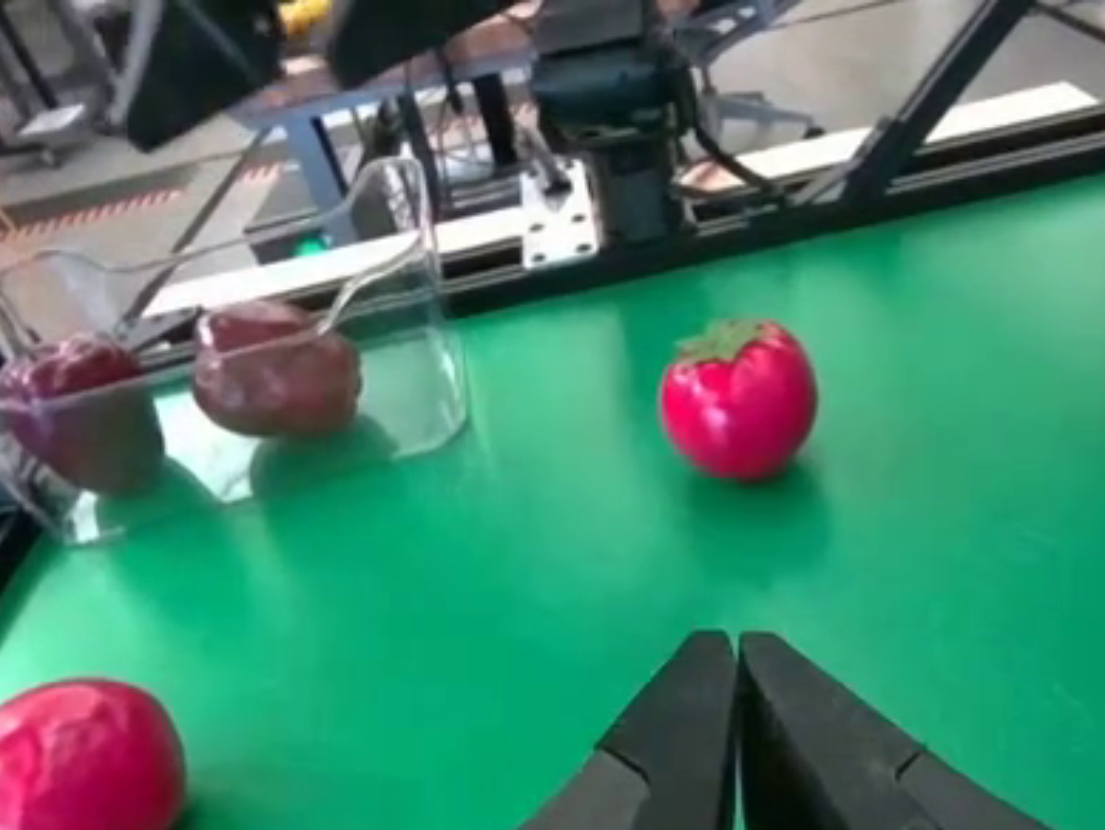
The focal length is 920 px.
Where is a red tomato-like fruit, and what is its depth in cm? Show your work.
Position in the image: (737, 399)
Opposite edges: (660, 400), (816, 400)
Size in the image = 816 - 660 = 156 px
True size: about 6.6 cm
Distance = focal length * true size / size in the image = 920 * 6.6 / 156 = 38.9 cm
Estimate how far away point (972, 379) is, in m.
0.439
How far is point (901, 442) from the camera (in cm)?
41.3
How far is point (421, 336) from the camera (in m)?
0.459
